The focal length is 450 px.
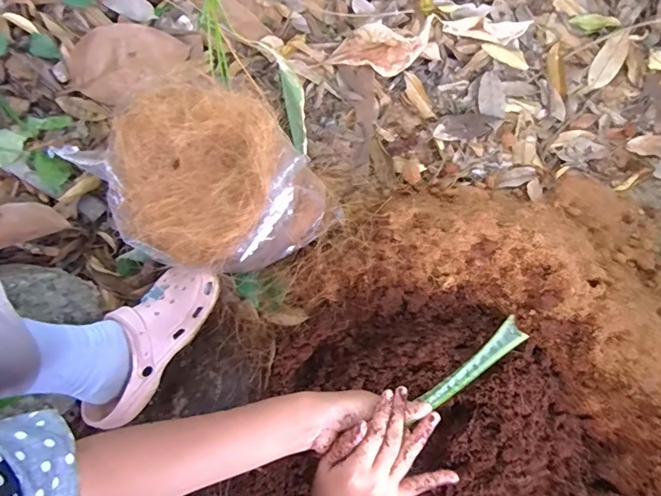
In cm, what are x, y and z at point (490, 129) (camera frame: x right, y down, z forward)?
(27.8, -20.5, 76.7)

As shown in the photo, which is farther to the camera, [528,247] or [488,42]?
[488,42]

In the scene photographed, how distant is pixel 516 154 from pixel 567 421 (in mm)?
434

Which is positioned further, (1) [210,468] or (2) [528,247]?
(2) [528,247]

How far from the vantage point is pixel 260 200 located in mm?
525

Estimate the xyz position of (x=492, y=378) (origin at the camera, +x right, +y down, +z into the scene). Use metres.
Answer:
(0.210, 0.168, 0.570)

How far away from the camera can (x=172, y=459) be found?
1.334 ft

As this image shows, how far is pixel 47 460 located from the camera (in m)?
0.337

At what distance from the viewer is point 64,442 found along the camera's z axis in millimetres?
356

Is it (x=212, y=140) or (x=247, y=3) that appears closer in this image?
(x=212, y=140)

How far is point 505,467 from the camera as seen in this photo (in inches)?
20.72

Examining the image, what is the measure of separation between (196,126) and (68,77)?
1.488 feet

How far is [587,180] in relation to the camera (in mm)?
740

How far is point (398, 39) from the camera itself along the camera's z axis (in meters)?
0.779

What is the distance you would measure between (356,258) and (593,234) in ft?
1.273

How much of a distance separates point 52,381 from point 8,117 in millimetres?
515

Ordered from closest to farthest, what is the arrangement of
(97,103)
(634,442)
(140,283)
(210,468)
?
(210,468)
(634,442)
(140,283)
(97,103)

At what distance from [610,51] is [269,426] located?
830mm

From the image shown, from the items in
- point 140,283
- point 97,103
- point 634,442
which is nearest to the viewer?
point 634,442

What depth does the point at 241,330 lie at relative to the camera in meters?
0.717

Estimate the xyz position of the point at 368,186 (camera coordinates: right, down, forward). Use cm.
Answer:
(6.6, -10.4, 76.0)

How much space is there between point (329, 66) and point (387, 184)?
257 mm

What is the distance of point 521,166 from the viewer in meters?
0.748
